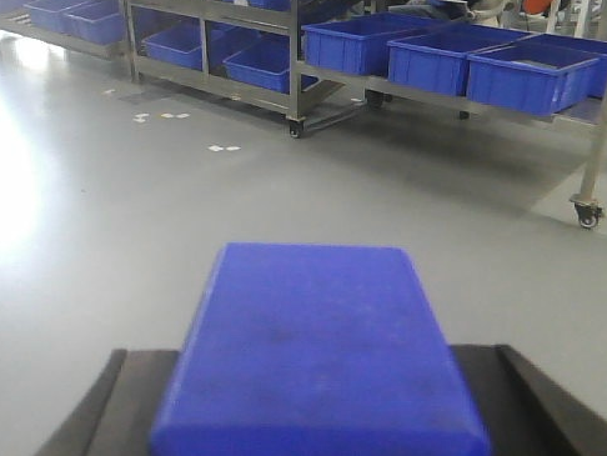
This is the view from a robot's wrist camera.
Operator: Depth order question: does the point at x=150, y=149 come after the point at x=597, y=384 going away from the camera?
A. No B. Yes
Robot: B. Yes
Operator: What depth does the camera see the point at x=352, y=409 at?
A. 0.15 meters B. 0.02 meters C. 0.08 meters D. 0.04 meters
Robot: C. 0.08 meters
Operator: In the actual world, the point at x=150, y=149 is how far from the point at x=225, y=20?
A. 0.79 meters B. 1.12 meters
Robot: A. 0.79 meters
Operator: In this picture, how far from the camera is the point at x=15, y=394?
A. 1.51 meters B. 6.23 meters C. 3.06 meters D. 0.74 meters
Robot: A. 1.51 meters
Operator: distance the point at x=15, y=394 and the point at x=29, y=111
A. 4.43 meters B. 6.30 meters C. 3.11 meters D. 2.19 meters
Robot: D. 2.19 meters
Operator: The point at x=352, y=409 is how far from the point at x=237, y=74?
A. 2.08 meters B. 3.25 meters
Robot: B. 3.25 meters
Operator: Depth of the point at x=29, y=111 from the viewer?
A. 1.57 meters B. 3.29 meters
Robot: B. 3.29 meters
